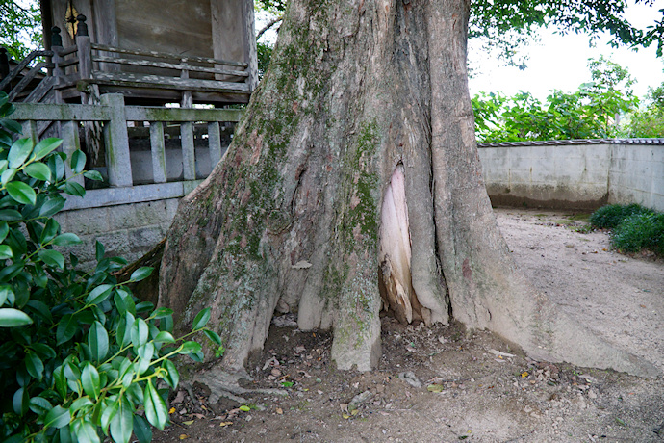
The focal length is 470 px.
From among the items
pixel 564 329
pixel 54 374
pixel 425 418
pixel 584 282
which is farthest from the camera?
pixel 584 282

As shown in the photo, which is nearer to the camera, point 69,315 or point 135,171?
point 69,315

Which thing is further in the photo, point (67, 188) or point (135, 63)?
point (135, 63)

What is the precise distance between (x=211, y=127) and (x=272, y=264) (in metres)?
3.45

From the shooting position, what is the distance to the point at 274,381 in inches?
124

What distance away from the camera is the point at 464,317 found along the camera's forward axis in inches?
144

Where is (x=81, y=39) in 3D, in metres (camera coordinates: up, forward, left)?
(2.44, 6.29, 3.37)

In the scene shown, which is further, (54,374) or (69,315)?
(69,315)

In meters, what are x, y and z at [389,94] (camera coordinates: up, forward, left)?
(0.93, 3.44, -0.42)

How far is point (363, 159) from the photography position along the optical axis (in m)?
3.40

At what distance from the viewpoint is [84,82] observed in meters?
6.45

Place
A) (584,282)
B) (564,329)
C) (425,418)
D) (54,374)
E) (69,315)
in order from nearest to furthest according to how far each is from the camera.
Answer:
(54,374) → (69,315) → (425,418) → (564,329) → (584,282)

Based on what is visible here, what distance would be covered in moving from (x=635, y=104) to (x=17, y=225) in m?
13.7

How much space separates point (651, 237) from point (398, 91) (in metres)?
5.08

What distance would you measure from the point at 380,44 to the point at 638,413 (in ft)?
9.59

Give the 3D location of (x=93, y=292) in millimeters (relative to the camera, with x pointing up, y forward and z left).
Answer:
(-247, 1640, 833)

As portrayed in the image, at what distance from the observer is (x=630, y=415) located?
2770 millimetres

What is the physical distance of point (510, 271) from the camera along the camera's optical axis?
11.5 ft

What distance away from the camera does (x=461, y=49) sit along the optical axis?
12.1 ft

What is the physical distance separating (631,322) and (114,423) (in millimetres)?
4469

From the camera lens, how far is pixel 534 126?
12312 mm

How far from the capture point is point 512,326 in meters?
3.49

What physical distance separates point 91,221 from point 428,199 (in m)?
3.71
